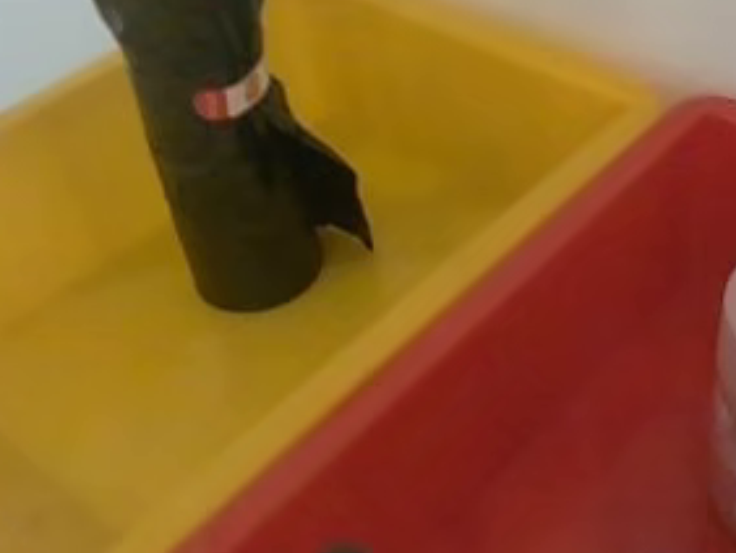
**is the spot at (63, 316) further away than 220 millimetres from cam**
Yes.

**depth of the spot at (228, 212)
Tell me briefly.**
341 millimetres, roughly.

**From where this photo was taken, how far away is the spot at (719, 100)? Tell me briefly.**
Around 315 millimetres.

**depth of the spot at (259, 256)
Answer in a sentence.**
It's roughly 355 millimetres from the lens.

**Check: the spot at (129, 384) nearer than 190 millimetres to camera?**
No.

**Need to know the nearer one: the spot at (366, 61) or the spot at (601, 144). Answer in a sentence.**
The nearer one is the spot at (601, 144).

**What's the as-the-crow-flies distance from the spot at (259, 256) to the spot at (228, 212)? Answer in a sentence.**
It's about 21 millimetres.

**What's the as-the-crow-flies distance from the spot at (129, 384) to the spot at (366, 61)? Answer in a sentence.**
My estimate is 150 millimetres.

